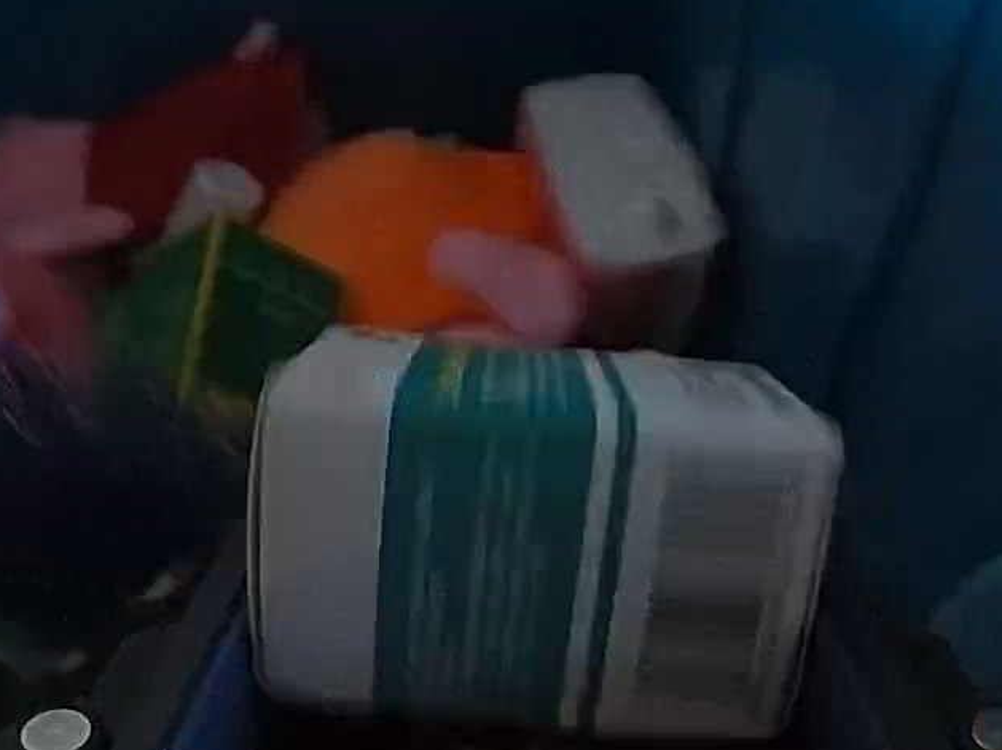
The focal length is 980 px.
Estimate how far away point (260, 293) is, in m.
0.271
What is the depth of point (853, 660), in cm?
8.7
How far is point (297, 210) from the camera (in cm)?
34.3
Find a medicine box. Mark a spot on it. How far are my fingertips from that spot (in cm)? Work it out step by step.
Where the fingertips would meet: pixel (539, 552), depth ≈ 12.9 cm
Medicine box: pixel (537, 534), depth ≈ 9.5 cm
Ahead = object depth - fingertip depth = 9.5 - 12.9 = -3.4 cm
Right of the fingertips ≈ -0.1 cm
Down from the fingertips ≈ -1.1 cm
Straight-line distance = sqrt(ahead^2 + right^2 + down^2) = sqrt((-3.4)^2 + (-0.1)^2 + (-1.1)^2) = 3.6 cm
